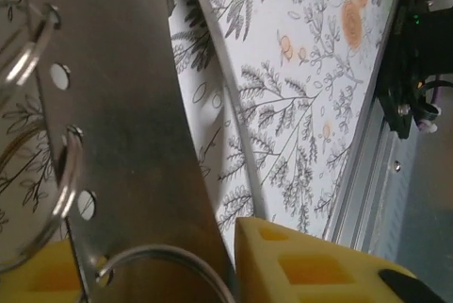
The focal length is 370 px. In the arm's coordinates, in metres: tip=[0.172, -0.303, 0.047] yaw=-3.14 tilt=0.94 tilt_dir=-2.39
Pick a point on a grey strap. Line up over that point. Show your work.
Grey strap: pixel (122, 138)
Going straight down, the gripper lands at: (111, 217)
Offset right in the image ≈ -0.021 m, after correcting for the viewing angle (in raw pixels, the point is right of the landing spot)
Offset up in the image ≈ 0.024 m
Image right, in the arm's axes = (cos(yaw), sin(yaw)) = (cos(-3.14), sin(-3.14)) = (-1.000, -0.002)
Image up, in the arm's axes = (-sin(yaw), cos(yaw)) = (0.002, -1.000)
Move = offset right * image right + offset up * image up = -0.021 * (-1.000, -0.002) + 0.024 * (0.002, -1.000) = (0.021, -0.024) m
New position = tip + move = (0.172, -0.303) + (0.021, -0.024) = (0.193, -0.327) m
Distance to move = sqrt(0.021^2 + (-0.024)^2) = 0.032 m
Already lined up (within 0.02 m)? 0.032 >= 0.02, so no
